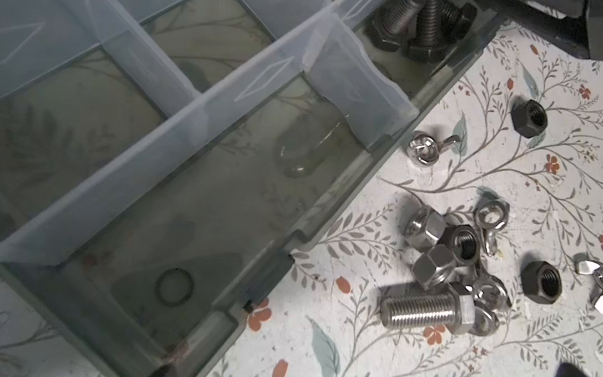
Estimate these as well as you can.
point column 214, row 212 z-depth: 8 inches
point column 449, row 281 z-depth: 9 inches
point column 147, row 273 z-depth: 7 inches
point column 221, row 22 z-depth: 8 inches
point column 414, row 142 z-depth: 9 inches
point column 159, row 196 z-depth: 7 inches
